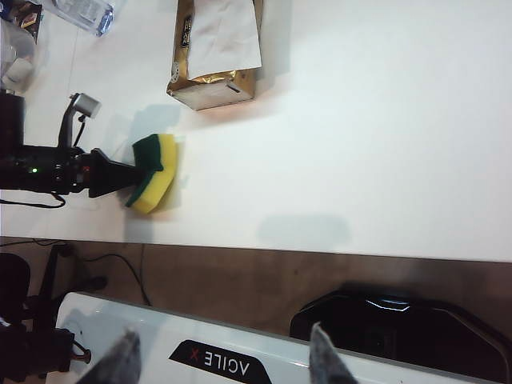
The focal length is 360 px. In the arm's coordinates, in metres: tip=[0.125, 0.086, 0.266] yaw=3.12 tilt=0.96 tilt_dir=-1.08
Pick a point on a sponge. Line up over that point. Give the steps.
Sponge: pixel (154, 151)
Where the gripper would land: (494, 292)
Gap right in the picture ≈ -0.324 m
Gap up in the picture ≈ 0.180 m
Picture right, in the arm's axes = (cos(yaw), sin(yaw)) = (cos(3.12), sin(3.12)) = (-1.000, 0.022)
Picture up, in the arm's axes = (-sin(yaw), cos(yaw)) = (-0.022, -1.000)
Move = gap right × picture right + gap up × picture up = -0.324 × (-1.000, 0.022) + 0.180 × (-0.022, -1.000) = (0.320, -0.187) m
Target = tip + move = (0.125, 0.086) + (0.320, -0.187) = (0.445, -0.101) m
Distance to move = √(0.320² + (-0.187)²) = 0.371 m
Lined up before the move (within 0.02 m)? 0.371 ≥ 0.02, so no
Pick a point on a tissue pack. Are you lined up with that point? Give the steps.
Tissue pack: pixel (228, 87)
Where the gripper would land: (494, 292)
Gap right in the picture ≈ -0.181 m
Gap up in the picture ≈ 0.223 m
Picture right, in the arm's axes = (cos(yaw), sin(yaw)) = (cos(3.12), sin(3.12)) = (-1.000, 0.022)
Picture up, in the arm's axes = (-sin(yaw), cos(yaw)) = (-0.022, -1.000)
Move = gap right × picture right + gap up × picture up = -0.181 × (-1.000, 0.022) + 0.223 × (-0.022, -1.000) = (0.176, -0.227) m
Target = tip + move = (0.125, 0.086) + (0.176, -0.227) = (0.301, -0.141) m
Distance to move = √(0.176² + (-0.227)²) = 0.287 m
Lined up (within 0.02 m)? 0.287 ≥ 0.02, so no
